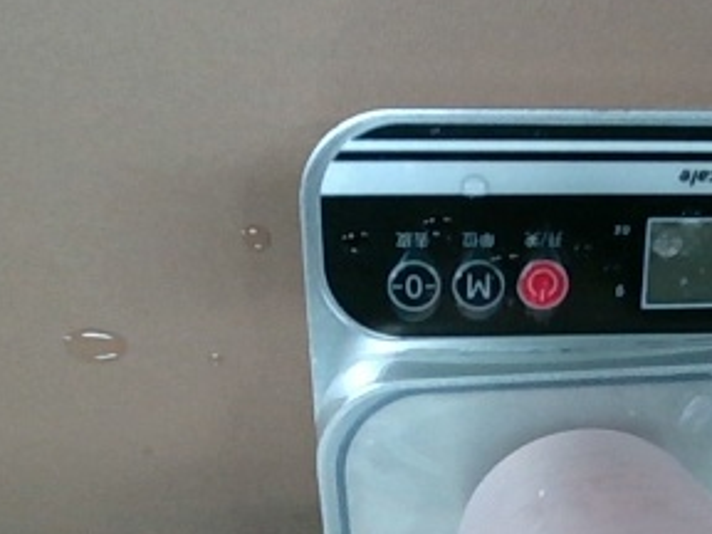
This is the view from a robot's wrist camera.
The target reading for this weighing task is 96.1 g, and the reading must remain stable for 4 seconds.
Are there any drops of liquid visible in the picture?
Yes, there are.
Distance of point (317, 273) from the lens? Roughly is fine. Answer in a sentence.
The estimated depth of point (317, 273) from the camera is 22 cm.
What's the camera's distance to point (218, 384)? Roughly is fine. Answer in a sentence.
The camera depth at point (218, 384) is 25 cm.
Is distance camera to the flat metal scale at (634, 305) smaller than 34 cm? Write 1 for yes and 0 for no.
1
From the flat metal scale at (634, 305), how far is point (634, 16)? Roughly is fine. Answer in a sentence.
The flat metal scale at (634, 305) and point (634, 16) sit about 7 cm from each other.
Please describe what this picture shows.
The picture shows part of a silver and black digital scale, seen upside down on a brown surface with a few clear droplets, and a pale, rounded object at the bottom edge.
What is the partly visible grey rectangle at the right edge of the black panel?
A display screen.
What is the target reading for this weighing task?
The target reading is 96.1 g.
